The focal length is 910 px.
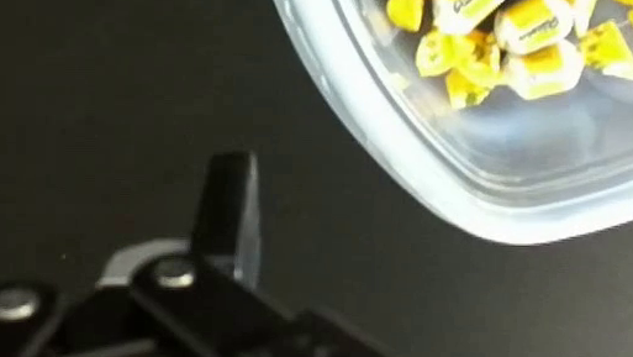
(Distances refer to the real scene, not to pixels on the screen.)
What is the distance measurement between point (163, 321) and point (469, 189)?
0.596 ft

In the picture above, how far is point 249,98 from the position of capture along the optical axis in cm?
31.1

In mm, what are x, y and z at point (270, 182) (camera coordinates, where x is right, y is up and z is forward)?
(-16, -1, 328)

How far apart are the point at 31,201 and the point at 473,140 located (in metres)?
0.16

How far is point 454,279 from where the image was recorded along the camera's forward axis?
354 mm

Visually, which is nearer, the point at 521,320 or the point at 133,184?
the point at 133,184

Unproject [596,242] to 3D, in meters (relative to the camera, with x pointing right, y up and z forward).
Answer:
(0.108, -0.024, 0.349)

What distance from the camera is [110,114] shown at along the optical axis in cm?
31.2

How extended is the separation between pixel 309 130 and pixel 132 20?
0.07 metres

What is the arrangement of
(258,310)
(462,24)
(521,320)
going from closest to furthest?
(258,310)
(462,24)
(521,320)

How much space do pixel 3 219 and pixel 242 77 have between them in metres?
0.10

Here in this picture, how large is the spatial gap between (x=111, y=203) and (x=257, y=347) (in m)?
0.24

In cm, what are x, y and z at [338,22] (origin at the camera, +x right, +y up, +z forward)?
(0.6, 4.2, 24.4)

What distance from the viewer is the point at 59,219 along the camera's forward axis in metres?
0.33

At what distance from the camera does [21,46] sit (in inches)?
11.77

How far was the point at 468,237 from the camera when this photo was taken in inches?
13.59

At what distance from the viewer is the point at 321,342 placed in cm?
9.7

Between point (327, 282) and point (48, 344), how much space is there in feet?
0.82

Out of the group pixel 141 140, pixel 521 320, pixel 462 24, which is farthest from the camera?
pixel 521 320

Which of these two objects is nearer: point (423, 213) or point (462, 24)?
point (462, 24)

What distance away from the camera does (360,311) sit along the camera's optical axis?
359mm

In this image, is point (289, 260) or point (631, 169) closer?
point (631, 169)

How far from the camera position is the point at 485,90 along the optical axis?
300 millimetres
